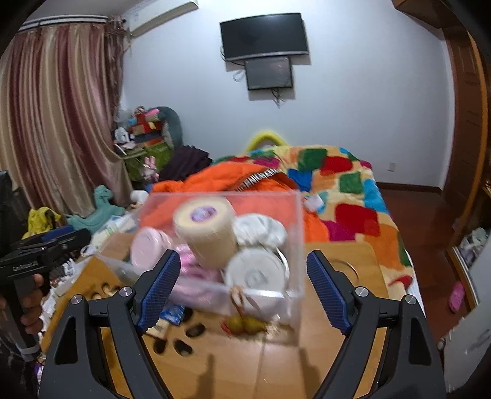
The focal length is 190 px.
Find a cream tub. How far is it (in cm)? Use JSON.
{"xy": [205, 230], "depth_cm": 17.8}
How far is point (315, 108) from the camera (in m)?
1.427
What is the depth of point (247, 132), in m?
1.704
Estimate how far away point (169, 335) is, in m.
0.171
